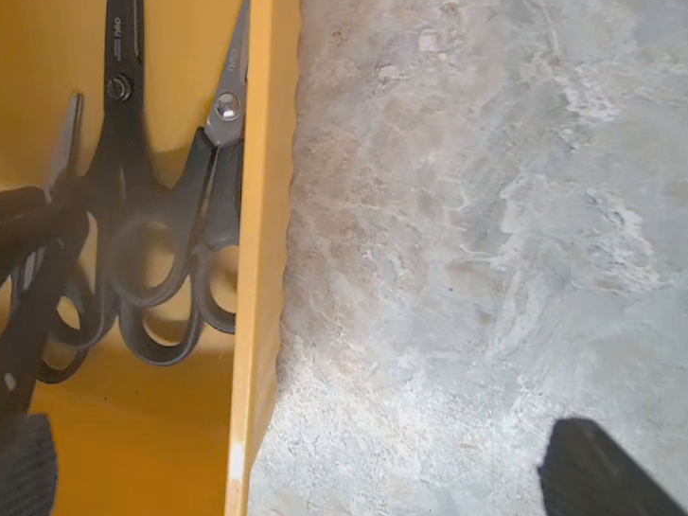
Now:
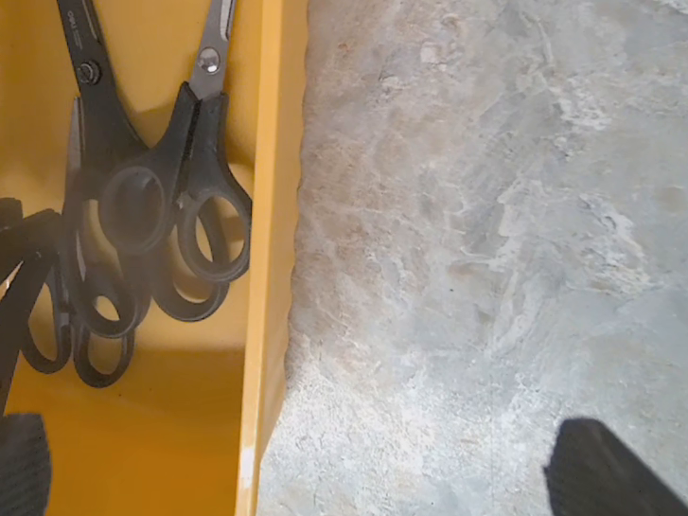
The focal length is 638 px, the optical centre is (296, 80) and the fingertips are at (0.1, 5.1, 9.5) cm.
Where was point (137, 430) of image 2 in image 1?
[124, 435]
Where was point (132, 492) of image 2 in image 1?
[117, 500]
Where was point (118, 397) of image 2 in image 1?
[103, 400]
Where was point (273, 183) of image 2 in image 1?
[263, 177]
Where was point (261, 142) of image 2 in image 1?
[251, 135]
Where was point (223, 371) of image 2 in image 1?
[213, 374]
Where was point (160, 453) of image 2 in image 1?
[147, 458]
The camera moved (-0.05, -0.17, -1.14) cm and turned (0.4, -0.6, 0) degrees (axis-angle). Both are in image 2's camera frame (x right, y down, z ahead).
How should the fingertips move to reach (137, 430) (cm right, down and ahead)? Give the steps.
In image 1: (124, 435)
Lens distortion: small, but non-square pixels can throw off triangulation
Estimated depth ≈ 27.8 cm
Right of the camera ≈ -6.9 cm
Down from the camera ≈ 14.2 cm
From the fingertips = (right, down, depth) - fingertips = (-6.9, 14.2, 27.8) - (0.1, 5.1, 9.5) = (-7.0, 9.1, 18.3) cm
Between the fingers? no
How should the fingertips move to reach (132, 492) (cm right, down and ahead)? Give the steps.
In image 1: (117, 500)
Lens distortion: small, but non-square pixels can throw off triangulation
Estimated depth ≈ 25.9 cm
Right of the camera ≈ -6.6 cm
Down from the camera ≈ 15.6 cm
From the fingertips = (right, down, depth) - fingertips = (-6.6, 15.6, 25.9) - (0.1, 5.1, 9.5) = (-6.7, 10.5, 16.4) cm
Between the fingers? no
